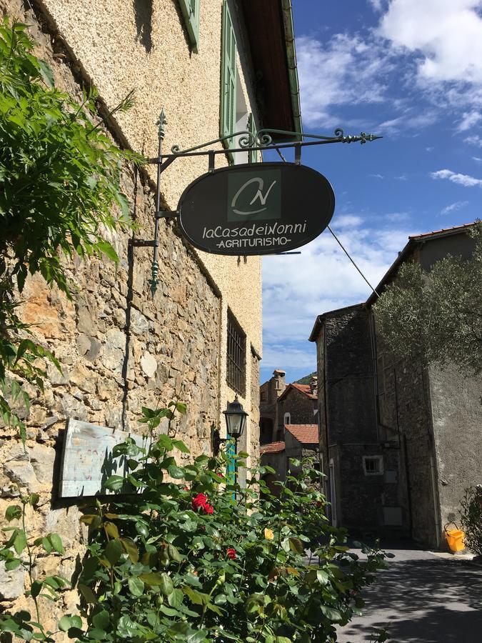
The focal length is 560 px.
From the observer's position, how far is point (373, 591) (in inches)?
324

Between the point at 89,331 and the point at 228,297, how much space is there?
13.1 ft

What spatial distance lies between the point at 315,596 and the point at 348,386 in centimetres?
1808

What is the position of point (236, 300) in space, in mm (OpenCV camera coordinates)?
(-58, -284, 7512)

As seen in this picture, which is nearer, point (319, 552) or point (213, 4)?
point (319, 552)

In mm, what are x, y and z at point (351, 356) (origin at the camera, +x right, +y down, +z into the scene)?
(4013, 1282, 20219)

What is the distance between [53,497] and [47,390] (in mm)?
478

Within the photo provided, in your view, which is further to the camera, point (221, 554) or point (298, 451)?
point (298, 451)

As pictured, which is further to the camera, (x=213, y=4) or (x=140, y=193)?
(x=213, y=4)

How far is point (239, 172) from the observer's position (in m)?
3.68

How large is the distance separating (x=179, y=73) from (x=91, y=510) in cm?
370

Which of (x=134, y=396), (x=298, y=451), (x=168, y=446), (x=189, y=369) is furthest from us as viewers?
(x=298, y=451)

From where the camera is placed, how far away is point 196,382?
5.25m

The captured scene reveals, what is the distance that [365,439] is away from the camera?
19656 millimetres

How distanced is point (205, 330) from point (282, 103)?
6.03 metres

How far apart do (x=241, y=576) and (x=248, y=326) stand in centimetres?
623

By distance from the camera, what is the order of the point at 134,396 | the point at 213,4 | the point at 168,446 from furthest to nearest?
the point at 213,4 → the point at 134,396 → the point at 168,446

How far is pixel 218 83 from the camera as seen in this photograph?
252 inches

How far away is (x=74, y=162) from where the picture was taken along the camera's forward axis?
161 cm

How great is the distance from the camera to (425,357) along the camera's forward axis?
1117 centimetres

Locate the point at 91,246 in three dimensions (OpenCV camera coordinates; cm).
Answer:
(-54, -27, 202)

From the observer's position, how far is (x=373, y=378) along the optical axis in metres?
19.6

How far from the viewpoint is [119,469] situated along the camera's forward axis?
3.04 metres
